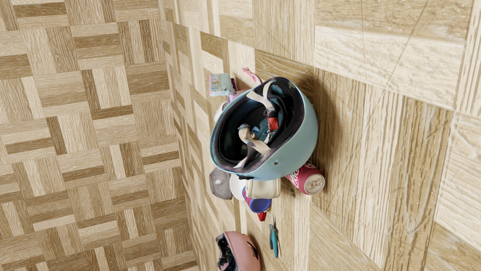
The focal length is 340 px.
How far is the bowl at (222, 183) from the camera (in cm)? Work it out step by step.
Opposite edges: (217, 167), (220, 198)
Real span parallel to the image plane: about 11.9 cm
Span in the image = sqrt((220 - 217)^2 + (198 - 167)^2) = 31 px
Distance = focal length * real span / span in the image = 340 * 11.9 / 31 = 130.5 cm
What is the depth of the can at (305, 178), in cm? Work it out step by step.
Opposite edges: (297, 169), (320, 191)
Real span parallel to the image plane: about 7.4 cm
Span in the image = sqrt((320 - 297)^2 + (191 - 169)^2) = 32 px
Distance = focal length * real span / span in the image = 340 * 7.4 / 32 = 78.6 cm
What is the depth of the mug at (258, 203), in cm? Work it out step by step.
Opposite edges: (241, 192), (270, 206)
Real span parallel to the image plane: about 10.6 cm
Span in the image = sqrt((270 - 241)^2 + (206 - 192)^2) = 32 px
Distance = focal length * real span / span in the image = 340 * 10.6 / 32 = 112.6 cm
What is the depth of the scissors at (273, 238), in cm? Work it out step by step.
Opposite edges: (271, 214), (275, 257)
Real span parallel to the image plane: about 14.3 cm
Span in the image = sqrt((275 - 271)^2 + (257 - 214)^2) = 43 px
Distance = focal length * real span / span in the image = 340 * 14.3 / 43 = 113.1 cm
